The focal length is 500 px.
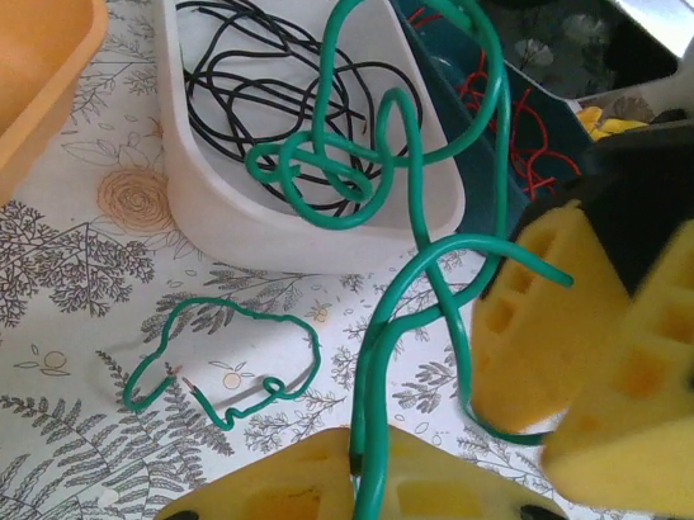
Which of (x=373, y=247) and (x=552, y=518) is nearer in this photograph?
(x=552, y=518)

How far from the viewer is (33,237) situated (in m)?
0.215

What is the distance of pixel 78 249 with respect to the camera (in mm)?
223

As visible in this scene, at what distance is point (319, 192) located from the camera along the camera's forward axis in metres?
0.316

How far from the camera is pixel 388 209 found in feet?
1.068

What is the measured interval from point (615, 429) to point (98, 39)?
0.224m

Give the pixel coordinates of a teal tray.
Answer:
(447, 81)

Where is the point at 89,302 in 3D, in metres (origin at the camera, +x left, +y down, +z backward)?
(0.112, 0.019, -0.214)

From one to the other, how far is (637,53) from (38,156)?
0.803ft

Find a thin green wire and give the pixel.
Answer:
(251, 312)

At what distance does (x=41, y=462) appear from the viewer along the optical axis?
177 millimetres

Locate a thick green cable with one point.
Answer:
[426, 284]

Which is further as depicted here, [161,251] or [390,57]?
[390,57]

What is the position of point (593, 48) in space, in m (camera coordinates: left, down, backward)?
(-0.057, -0.049, -0.114)

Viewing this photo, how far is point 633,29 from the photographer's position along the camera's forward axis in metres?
0.104

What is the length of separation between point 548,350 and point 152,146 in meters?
0.231

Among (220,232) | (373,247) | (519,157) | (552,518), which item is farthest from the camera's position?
(519,157)

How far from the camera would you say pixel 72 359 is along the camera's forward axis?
0.653 feet

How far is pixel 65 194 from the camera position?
0.762 ft

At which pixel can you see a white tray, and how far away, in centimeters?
(231,221), 21.1 centimeters

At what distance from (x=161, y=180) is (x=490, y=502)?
244 mm
